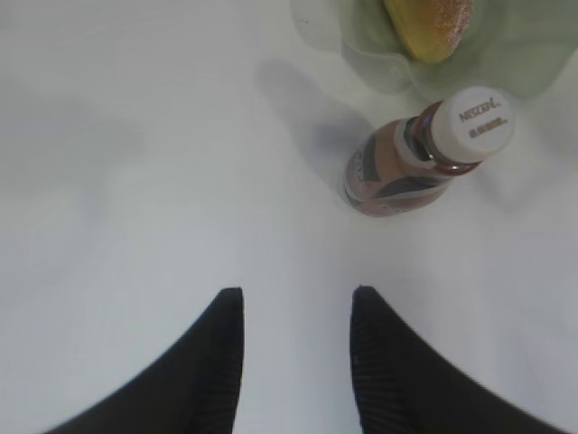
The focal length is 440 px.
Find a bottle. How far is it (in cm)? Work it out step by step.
Location: (410, 160)
Edges: (411, 118), (446, 187)
Size in pixels = √((446 − 411)² + (187 − 118)²) = 77 px
Real size ≈ 4.5 cm
Distance = focal length × real size / size in pixels = 440 × 4.5 / 77 = 25.7 cm
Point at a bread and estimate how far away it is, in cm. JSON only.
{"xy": [430, 26], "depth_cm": 32.3}
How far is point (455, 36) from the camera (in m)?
0.33
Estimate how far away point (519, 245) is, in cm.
36.6
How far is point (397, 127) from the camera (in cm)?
25.6
